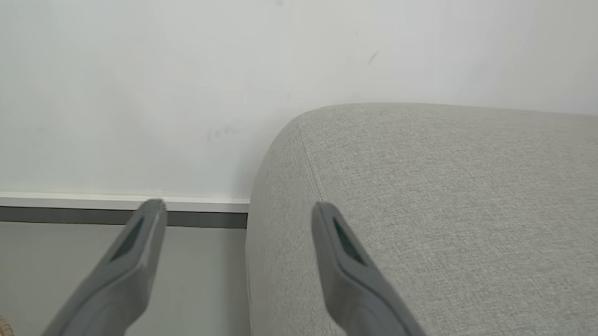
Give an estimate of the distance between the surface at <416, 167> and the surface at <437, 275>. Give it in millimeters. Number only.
113
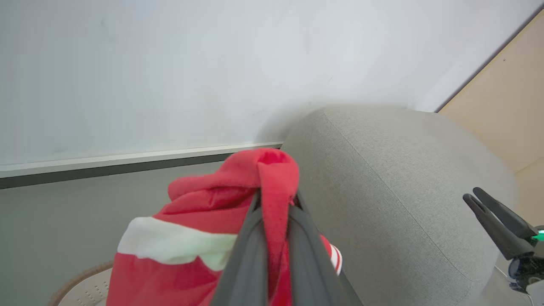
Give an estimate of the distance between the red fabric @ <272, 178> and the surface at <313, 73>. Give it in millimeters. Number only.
636
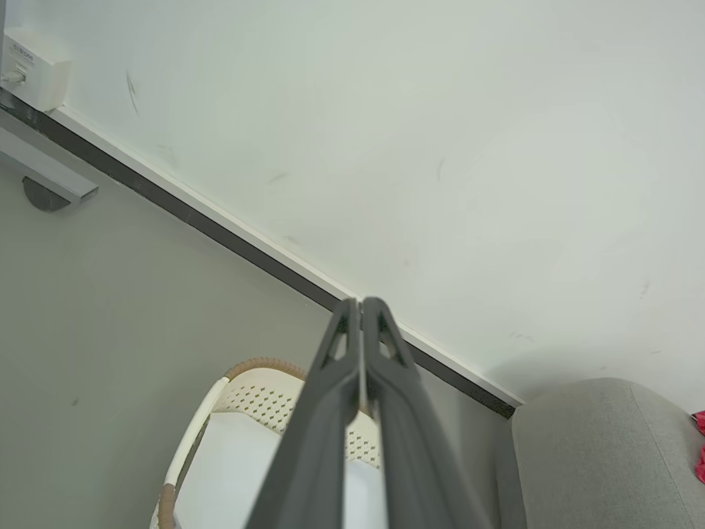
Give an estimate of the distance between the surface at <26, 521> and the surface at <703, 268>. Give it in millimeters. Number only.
1003
